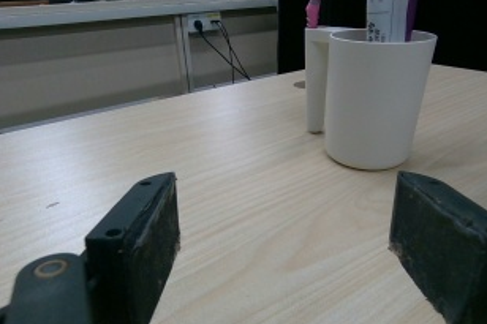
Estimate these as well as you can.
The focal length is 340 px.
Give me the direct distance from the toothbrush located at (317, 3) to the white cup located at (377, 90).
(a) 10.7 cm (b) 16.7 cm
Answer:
a
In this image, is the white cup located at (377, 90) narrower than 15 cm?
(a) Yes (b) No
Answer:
a
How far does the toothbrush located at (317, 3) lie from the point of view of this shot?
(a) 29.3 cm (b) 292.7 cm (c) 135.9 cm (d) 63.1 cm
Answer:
a
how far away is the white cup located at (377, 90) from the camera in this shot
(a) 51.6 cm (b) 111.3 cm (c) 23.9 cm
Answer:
c
